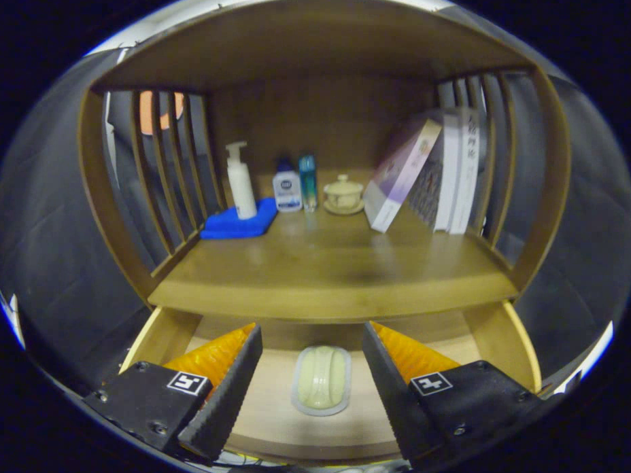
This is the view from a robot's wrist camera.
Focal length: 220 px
Find the blue cloth and give the pixel.
237,224
How far away from the viewer does the wooden drawer at 166,331 sit in m?
It's 0.254 meters away.
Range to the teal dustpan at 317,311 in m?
This image doesn't seem to have a teal dustpan in it.
At which pixel can you see a saucer, and how far away, in m?
338,212, 0.467 meters
At which pixel can you see a white pump bottle, and how far away, in m?
241,183, 0.434 meters
